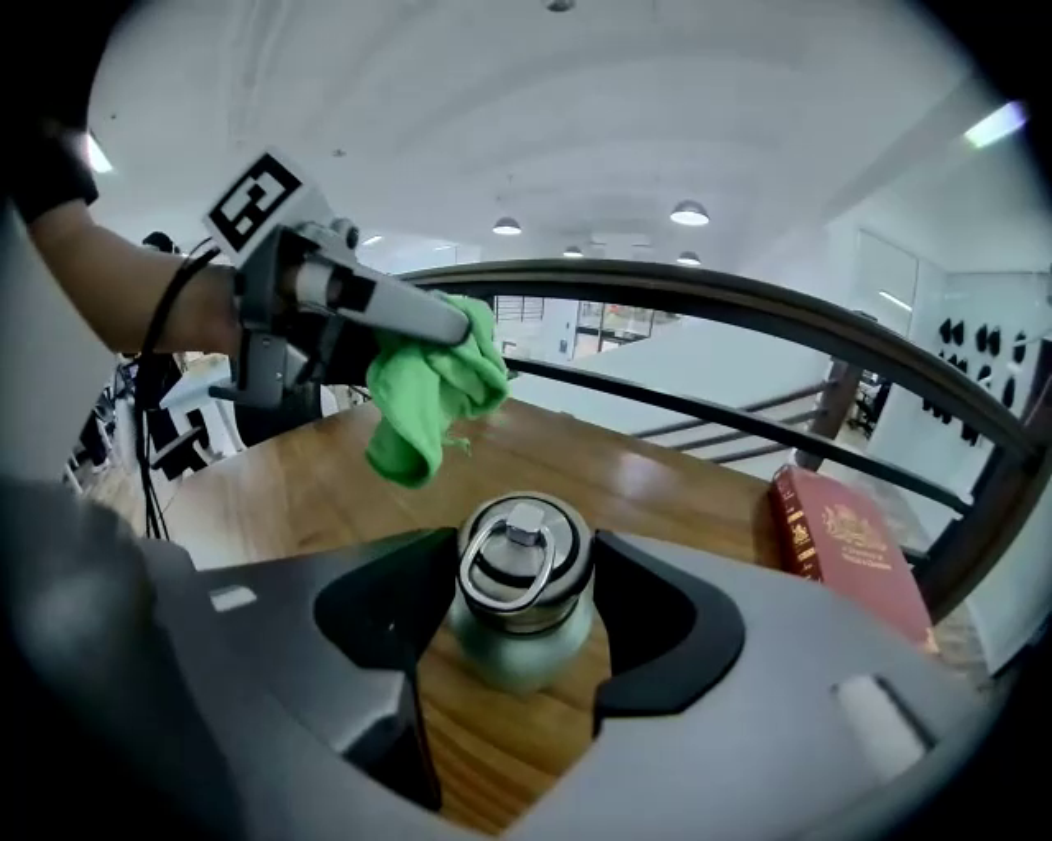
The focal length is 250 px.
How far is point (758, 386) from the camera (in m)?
1.339
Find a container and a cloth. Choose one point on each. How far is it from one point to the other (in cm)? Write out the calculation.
Container: at (523, 579), depth ≈ 7.2 cm
Cloth: at (431, 386), depth ≈ 14.9 cm
Offset in the image plane ≈ 9.2 cm
Depth offset = 14.9 - 7.2 = 7.7 cm
Distance = sqrt(offset in the image plane^2 + depth offset^2) = sqrt(9.2^2 + 7.7^2) = 12.0 cm
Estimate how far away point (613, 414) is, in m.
1.975
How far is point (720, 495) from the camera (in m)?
0.271
